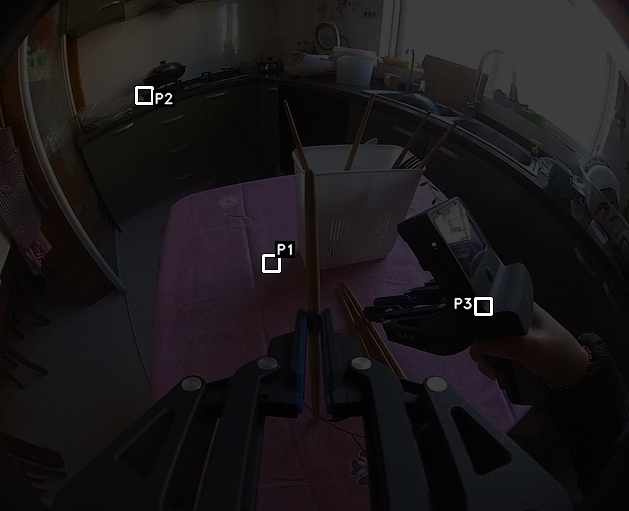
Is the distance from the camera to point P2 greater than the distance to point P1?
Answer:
Yes
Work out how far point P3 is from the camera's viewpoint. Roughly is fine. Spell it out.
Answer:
Thirteen centimetres
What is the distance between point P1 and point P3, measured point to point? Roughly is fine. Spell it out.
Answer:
Twenty-eight centimetres
